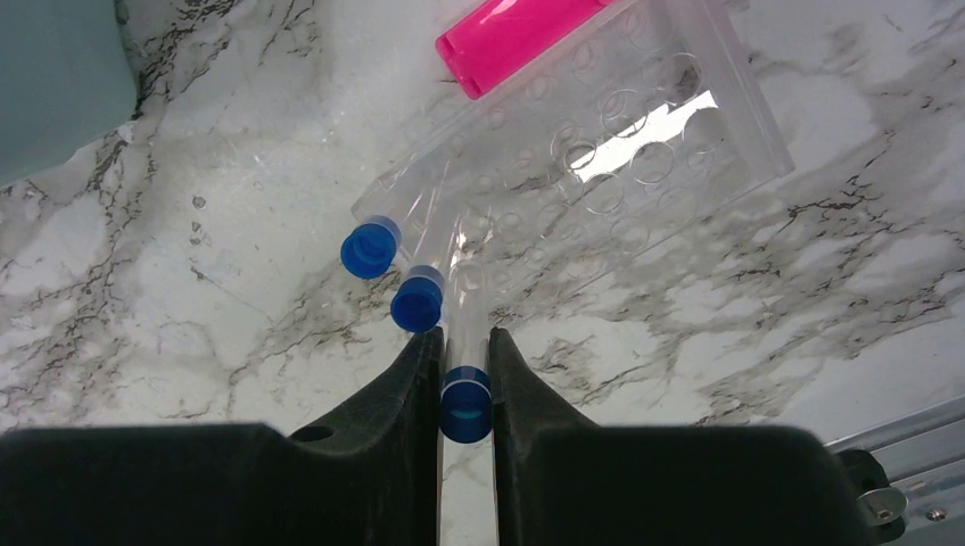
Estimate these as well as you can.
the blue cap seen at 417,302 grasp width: 1.3 centimeters
